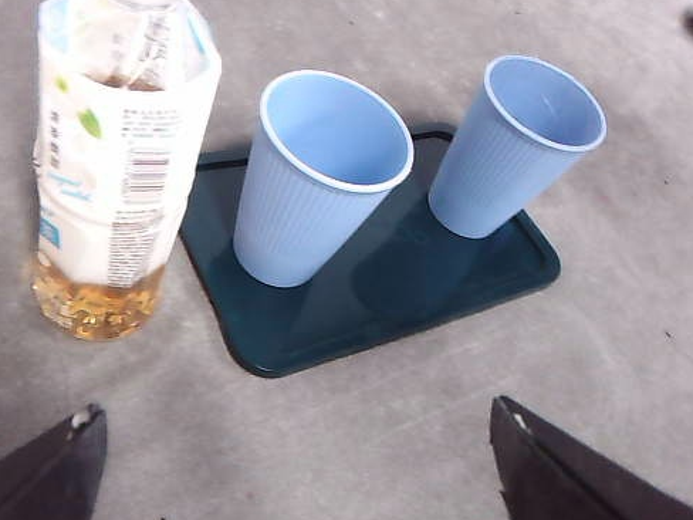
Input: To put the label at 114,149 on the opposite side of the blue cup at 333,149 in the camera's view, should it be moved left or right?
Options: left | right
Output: right
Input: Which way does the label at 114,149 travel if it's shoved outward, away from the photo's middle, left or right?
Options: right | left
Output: left
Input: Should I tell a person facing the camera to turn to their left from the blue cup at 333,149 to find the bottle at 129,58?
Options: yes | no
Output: no
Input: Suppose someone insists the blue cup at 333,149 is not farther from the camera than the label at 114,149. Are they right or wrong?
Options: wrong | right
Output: wrong
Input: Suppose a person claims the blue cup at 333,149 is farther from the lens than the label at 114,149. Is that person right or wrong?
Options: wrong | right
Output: right
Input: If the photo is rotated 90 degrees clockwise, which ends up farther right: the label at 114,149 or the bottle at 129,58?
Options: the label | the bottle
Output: the bottle
